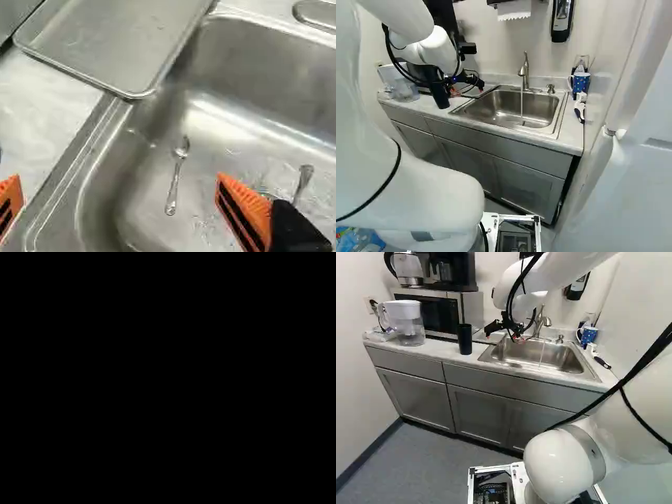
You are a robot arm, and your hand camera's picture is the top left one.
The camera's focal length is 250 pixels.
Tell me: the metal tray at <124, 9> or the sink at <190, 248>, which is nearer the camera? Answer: The metal tray sits closer.
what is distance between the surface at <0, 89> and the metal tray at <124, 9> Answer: The distance is about 23.5 cm.
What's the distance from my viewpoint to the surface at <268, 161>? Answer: The depth is 54.2 cm.
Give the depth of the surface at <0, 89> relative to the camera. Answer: That's 31.9 cm.
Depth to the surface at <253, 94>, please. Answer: Approximately 52.3 cm.
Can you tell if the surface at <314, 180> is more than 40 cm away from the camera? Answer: Yes.
